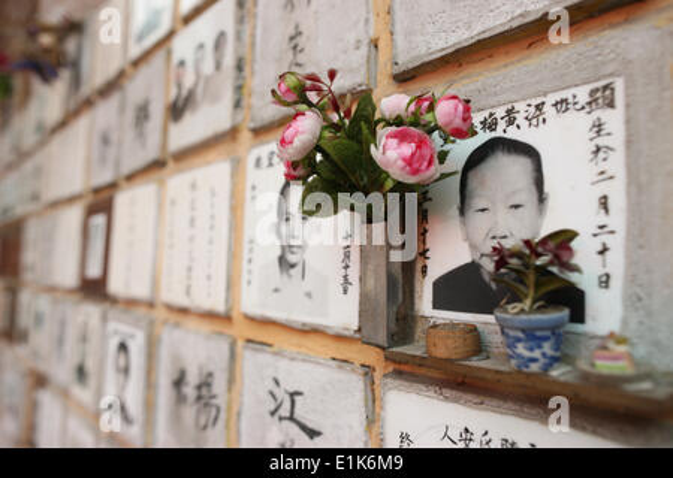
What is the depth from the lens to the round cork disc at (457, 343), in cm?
53.7
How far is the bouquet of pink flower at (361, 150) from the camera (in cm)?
55.9
